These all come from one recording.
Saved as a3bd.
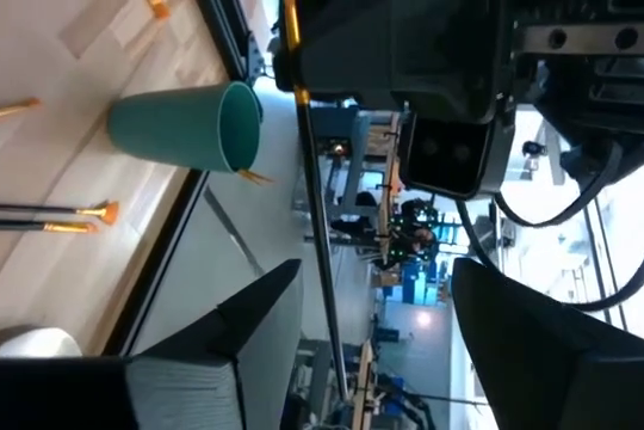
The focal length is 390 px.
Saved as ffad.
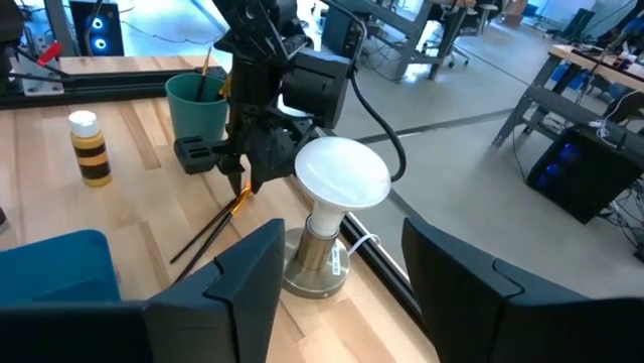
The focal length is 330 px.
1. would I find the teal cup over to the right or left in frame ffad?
left
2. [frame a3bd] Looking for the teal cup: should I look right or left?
left
